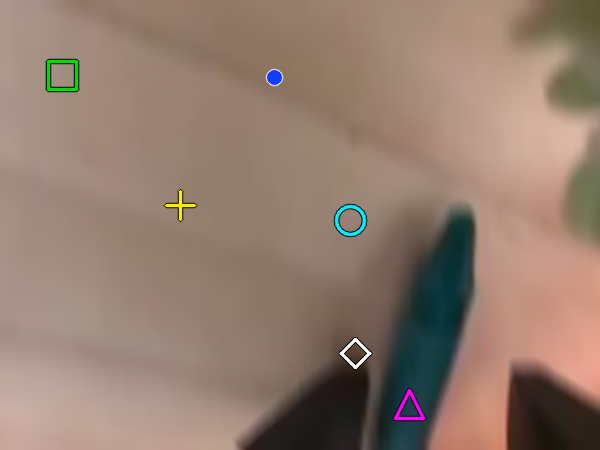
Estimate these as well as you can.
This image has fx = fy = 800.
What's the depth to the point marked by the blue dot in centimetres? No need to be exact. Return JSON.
{"estimate_cm": 8}
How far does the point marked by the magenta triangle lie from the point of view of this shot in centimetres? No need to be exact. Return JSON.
{"estimate_cm": 10}
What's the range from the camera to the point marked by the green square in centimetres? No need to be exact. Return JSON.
{"estimate_cm": 8}
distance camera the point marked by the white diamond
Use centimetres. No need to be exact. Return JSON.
{"estimate_cm": 10}
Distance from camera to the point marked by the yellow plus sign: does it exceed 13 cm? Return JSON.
{"estimate": false}
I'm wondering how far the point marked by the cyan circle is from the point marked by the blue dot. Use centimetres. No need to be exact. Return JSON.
{"estimate_cm": 2}
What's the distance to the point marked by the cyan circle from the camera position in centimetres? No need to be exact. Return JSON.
{"estimate_cm": 9}
